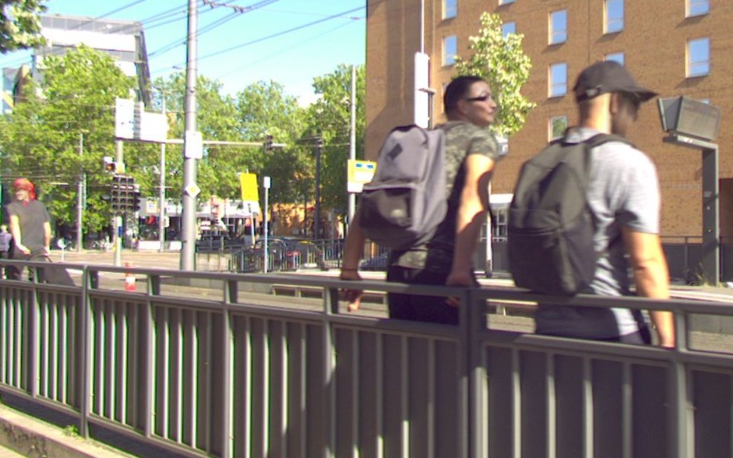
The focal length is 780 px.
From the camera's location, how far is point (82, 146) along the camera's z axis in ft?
267

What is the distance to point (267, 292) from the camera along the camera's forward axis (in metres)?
19.3

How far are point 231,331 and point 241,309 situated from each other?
13.3ft

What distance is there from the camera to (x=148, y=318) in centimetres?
1416

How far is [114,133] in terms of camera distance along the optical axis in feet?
261

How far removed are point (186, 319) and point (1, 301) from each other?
345 inches

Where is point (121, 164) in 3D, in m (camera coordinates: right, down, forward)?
(-25.04, -6.42, 82.52)

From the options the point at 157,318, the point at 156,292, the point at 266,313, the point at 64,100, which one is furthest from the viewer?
the point at 64,100

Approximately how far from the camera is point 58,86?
78517 mm

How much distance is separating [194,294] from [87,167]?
64500 millimetres

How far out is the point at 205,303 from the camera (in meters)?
17.5

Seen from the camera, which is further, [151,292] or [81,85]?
[81,85]

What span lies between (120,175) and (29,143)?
341 inches

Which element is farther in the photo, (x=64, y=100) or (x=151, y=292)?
(x=64, y=100)

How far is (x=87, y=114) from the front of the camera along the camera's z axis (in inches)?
3181

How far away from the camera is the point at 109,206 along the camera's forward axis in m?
82.7

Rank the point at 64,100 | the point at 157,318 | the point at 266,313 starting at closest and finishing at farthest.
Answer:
the point at 157,318 < the point at 266,313 < the point at 64,100

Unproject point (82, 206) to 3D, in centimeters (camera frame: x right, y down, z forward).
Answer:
(-2805, -221, 8022)

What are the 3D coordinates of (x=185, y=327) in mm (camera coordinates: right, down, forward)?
(-2817, 1494, 12552)

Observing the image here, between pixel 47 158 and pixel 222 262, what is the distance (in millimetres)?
57357

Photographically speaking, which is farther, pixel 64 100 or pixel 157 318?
pixel 64 100

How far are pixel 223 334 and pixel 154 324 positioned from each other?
1.82m

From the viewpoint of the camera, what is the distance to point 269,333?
11.7 meters
